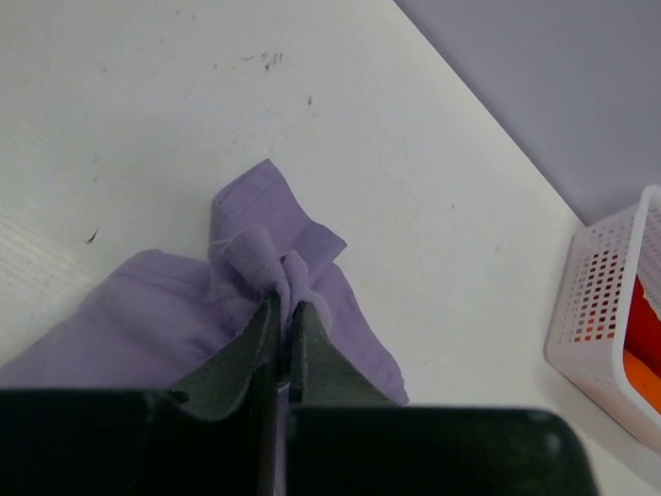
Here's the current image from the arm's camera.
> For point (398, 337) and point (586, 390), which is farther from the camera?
point (586, 390)
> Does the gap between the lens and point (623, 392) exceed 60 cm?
no
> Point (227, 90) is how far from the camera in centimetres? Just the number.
39.5
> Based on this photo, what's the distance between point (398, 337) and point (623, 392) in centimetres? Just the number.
23.6
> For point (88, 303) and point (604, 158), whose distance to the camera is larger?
point (604, 158)
